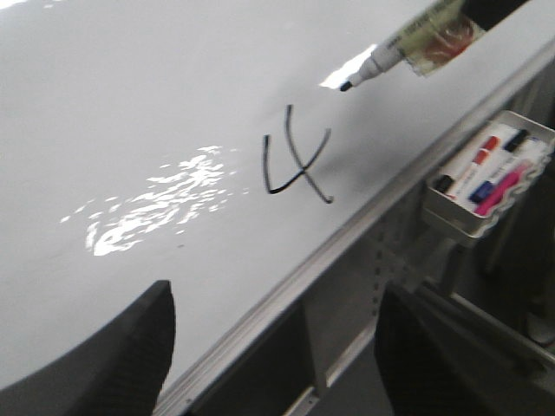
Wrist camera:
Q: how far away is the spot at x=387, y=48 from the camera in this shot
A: about 24.3 cm
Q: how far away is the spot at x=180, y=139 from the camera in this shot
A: about 29.0 cm
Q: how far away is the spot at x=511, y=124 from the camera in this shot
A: about 60.5 cm
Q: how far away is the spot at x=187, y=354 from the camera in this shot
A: about 28.5 cm
